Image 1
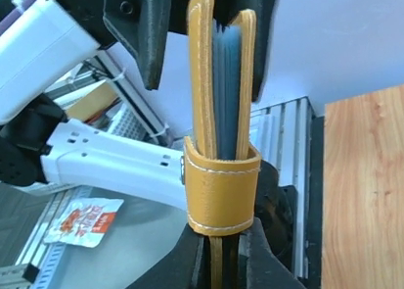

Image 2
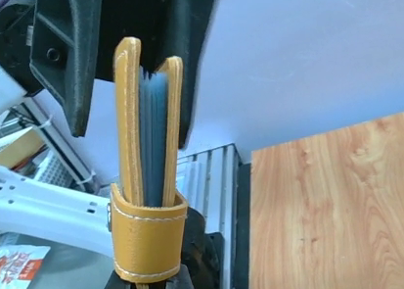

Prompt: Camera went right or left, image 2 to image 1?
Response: left

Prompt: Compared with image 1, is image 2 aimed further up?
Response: yes

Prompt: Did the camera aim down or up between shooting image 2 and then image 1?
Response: down

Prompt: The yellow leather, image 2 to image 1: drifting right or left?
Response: right

